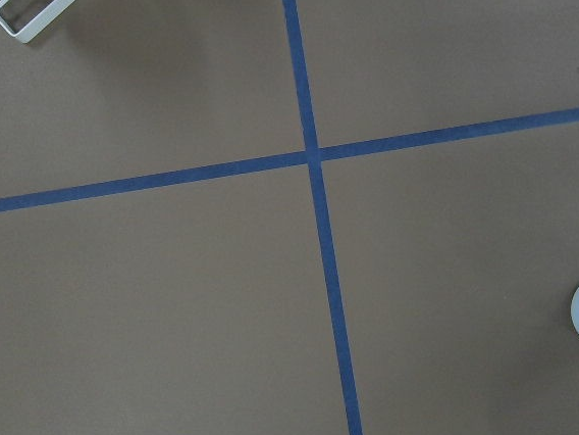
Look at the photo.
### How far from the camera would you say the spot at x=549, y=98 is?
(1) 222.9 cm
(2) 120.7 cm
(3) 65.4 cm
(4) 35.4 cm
4

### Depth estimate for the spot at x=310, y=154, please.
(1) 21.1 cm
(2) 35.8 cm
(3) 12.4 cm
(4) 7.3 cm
2

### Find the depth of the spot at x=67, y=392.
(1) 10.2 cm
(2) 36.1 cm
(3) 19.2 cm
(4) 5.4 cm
2

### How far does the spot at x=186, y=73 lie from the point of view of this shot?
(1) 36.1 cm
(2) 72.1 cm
1

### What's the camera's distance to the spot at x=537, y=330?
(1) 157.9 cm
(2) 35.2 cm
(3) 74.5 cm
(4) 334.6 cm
2

